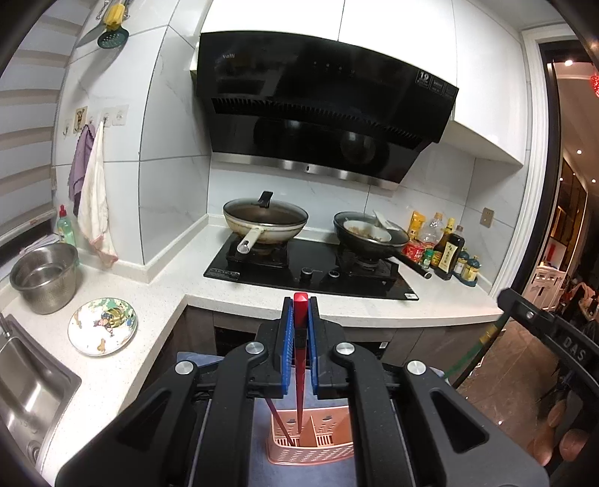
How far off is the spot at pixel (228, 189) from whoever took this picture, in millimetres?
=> 1071
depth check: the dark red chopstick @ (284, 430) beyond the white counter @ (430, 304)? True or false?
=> False
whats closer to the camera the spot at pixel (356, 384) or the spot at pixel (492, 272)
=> spot at pixel (356, 384)
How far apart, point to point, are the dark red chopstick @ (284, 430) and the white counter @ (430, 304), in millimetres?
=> 701
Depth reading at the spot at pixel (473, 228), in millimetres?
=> 1046
